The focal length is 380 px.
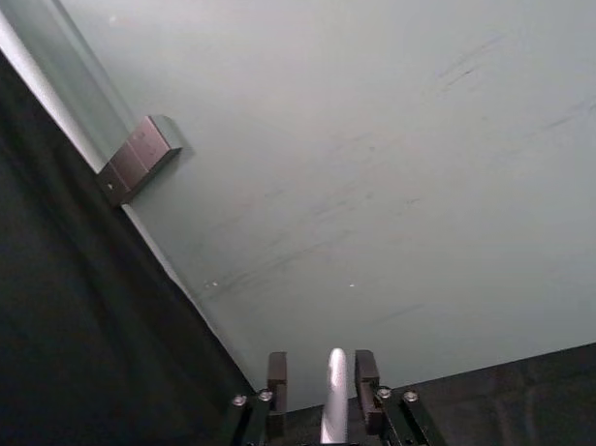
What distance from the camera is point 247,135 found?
754 millimetres

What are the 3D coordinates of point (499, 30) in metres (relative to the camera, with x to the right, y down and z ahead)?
(0.284, -0.272, 0.536)

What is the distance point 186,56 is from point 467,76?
520 millimetres

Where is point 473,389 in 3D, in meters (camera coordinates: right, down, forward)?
(0.164, 0.156, 0.355)

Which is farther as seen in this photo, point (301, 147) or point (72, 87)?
point (72, 87)

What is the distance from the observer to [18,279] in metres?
0.803

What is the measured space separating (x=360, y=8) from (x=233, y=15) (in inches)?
9.24

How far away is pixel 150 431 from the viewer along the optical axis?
2.853 ft

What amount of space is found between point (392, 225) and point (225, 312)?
0.485 meters

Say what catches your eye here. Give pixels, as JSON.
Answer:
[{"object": "handle", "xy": [332, 400]}]

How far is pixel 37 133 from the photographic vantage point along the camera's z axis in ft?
2.955

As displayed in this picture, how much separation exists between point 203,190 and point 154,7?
0.373 meters

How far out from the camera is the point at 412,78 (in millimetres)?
601

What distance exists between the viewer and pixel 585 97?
521 mm

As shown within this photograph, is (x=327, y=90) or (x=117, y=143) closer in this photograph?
(x=327, y=90)

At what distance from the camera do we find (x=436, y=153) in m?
0.622

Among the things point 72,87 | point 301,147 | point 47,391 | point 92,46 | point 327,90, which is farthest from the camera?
point 72,87

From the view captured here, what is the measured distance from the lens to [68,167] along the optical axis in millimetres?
909
